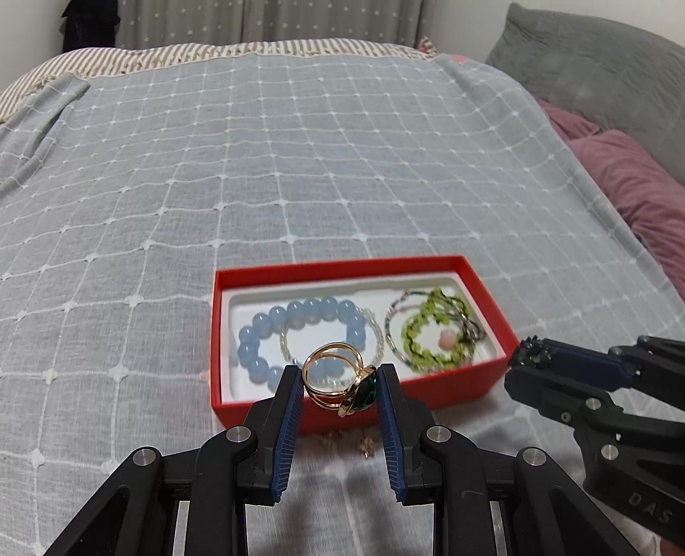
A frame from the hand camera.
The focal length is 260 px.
Need the farther of the red box at [326, 274] and the surface at [329, 206] from the camera.
the surface at [329, 206]
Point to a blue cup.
not in this picture
Where in the image do you see the bed, and how far from the camera (in centimetres)?
[300, 150], 39.9 cm
